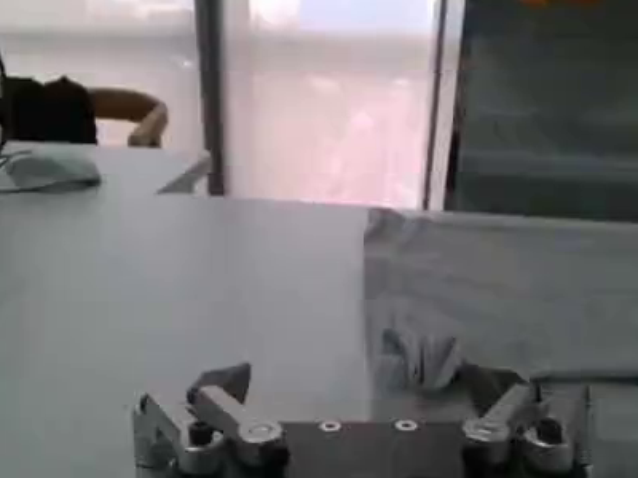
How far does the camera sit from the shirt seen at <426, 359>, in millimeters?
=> ~281 millimeters
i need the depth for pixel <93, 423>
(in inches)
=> ~9.8 inches
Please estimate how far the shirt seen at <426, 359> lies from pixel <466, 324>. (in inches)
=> ~2.5 inches
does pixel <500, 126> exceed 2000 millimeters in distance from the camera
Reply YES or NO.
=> NO
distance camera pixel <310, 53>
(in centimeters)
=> ~159.2 centimeters
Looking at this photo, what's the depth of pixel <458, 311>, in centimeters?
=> ~34.8 centimeters
